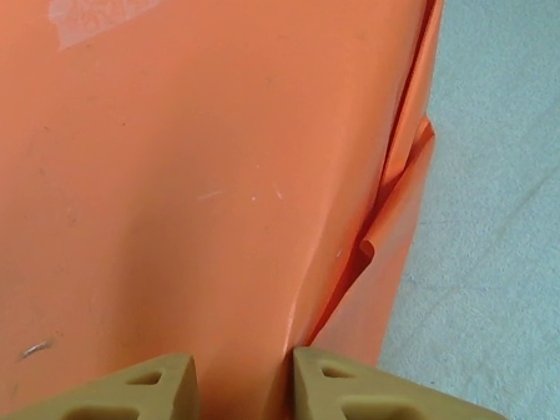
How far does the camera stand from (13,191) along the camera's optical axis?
4.20 inches

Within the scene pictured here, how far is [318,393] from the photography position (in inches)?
2.92

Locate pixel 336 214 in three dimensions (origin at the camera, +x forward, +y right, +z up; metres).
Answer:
(0.092, 0.010, -0.001)

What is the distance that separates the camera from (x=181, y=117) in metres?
0.102

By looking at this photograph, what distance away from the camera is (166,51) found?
0.108m

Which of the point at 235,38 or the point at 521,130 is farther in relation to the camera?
the point at 521,130

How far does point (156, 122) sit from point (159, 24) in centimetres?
2.6

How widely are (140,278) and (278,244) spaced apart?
1.13 inches

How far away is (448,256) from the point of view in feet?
0.495

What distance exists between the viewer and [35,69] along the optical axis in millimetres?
115

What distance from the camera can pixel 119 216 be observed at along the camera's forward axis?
0.099 meters

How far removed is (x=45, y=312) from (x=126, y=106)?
0.157ft

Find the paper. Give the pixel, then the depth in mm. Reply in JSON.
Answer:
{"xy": [154, 147], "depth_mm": 102}

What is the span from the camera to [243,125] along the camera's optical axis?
0.321 ft

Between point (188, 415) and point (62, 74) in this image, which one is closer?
point (188, 415)

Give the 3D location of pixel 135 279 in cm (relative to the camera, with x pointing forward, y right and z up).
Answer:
(9.5, -2.9, -1.4)

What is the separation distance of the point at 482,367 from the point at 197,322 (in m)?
0.091

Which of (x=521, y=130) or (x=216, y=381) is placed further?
(x=521, y=130)
